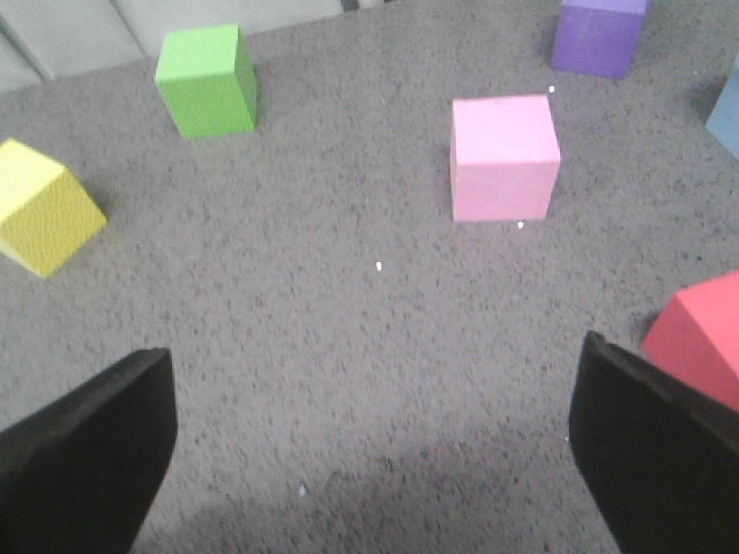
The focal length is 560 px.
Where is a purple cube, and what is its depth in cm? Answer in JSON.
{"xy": [598, 31], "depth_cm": 43.7}
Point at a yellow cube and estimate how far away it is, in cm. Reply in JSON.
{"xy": [50, 216], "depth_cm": 38.2}
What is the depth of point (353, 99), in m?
0.481
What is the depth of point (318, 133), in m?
0.461
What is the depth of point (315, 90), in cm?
49.3
